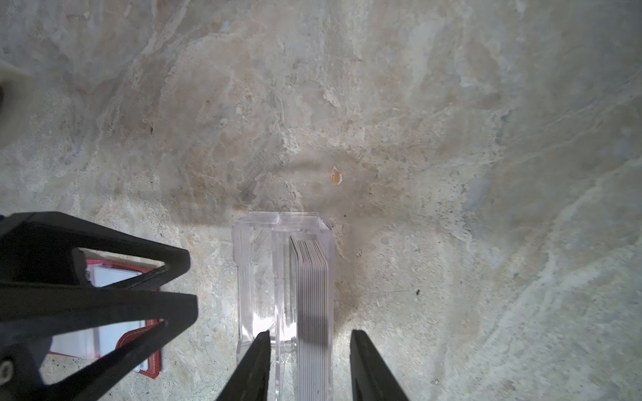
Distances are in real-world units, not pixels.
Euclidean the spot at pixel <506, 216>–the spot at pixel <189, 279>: 25 cm
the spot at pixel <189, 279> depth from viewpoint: 21 cm
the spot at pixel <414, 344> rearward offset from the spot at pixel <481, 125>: 2 cm
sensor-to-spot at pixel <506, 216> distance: 14 cm
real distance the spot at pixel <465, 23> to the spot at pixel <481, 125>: 6 cm
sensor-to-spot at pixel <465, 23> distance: 13 cm
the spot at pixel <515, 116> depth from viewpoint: 13 cm
